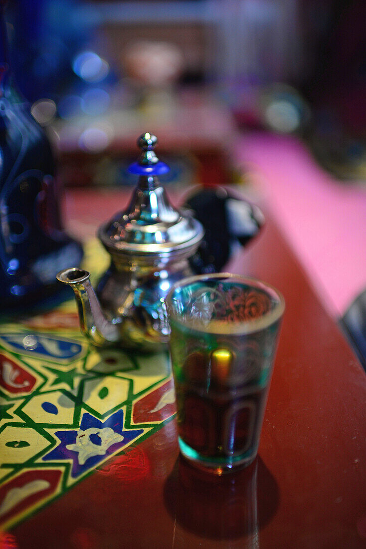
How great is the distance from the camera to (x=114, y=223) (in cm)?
46

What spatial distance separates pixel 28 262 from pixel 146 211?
192mm

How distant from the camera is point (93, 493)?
0.32m

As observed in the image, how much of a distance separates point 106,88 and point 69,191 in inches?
69.4

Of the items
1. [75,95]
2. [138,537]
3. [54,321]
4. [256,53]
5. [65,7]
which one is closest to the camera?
[138,537]

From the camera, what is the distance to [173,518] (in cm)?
30

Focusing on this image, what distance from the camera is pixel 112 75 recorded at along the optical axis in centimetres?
298

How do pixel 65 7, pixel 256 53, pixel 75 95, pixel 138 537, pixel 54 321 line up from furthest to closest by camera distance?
pixel 256 53 > pixel 65 7 > pixel 75 95 > pixel 54 321 > pixel 138 537

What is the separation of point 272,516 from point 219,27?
3.81 m

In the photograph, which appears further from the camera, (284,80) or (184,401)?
(284,80)

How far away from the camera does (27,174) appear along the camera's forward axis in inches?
21.1

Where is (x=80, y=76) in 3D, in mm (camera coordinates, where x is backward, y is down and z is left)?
(-2584, -1083, 560)

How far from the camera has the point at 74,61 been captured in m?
2.76

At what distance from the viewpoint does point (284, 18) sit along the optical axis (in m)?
3.56

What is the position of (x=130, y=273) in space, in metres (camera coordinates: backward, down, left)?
(-0.45, 0.00, 0.05)

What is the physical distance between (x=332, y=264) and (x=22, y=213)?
1.28 m

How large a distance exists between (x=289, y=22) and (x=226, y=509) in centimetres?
394

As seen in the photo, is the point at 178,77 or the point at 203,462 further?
the point at 178,77

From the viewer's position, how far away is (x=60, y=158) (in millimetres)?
1733

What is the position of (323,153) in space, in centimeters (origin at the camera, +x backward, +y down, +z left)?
(-267, -68, -80)

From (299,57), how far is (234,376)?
3.87 m

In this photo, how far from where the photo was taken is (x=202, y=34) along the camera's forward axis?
11.6ft

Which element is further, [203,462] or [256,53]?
[256,53]
